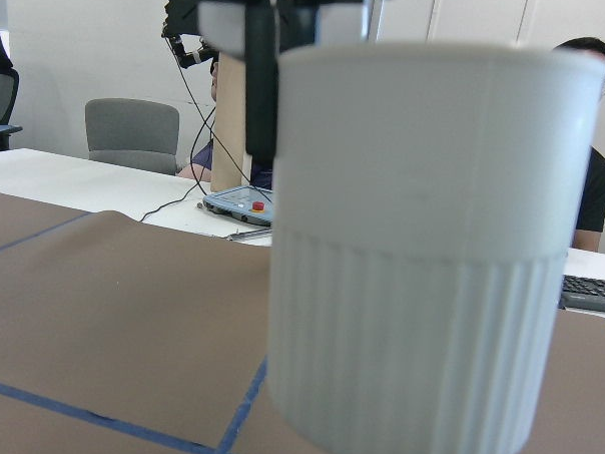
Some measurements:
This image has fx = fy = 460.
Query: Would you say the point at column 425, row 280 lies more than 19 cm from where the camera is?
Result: no
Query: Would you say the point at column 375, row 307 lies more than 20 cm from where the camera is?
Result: no
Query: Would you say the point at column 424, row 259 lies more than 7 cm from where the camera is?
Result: yes
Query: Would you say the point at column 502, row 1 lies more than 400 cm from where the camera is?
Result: no
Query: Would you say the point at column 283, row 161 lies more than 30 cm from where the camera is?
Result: no
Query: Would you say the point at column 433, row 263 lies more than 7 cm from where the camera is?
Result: yes
